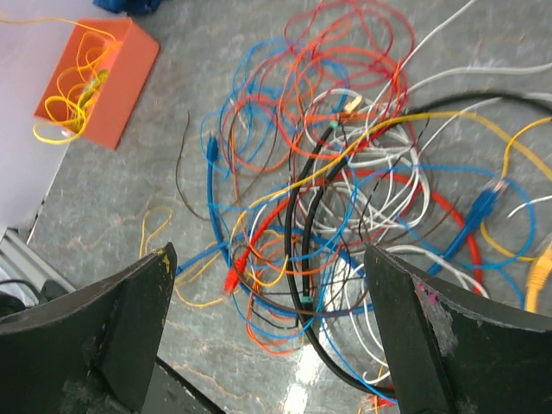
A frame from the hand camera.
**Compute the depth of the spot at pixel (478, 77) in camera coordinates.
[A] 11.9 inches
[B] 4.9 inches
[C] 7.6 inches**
A

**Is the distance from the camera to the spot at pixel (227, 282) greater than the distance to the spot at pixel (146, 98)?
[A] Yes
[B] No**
B

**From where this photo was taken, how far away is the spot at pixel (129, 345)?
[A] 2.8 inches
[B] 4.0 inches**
B

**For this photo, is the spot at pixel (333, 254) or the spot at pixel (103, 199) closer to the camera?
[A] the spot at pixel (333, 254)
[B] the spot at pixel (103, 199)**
A

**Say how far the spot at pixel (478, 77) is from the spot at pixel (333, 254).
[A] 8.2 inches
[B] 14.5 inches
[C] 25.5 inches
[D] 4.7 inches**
A

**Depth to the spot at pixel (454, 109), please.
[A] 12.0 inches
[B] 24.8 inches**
A

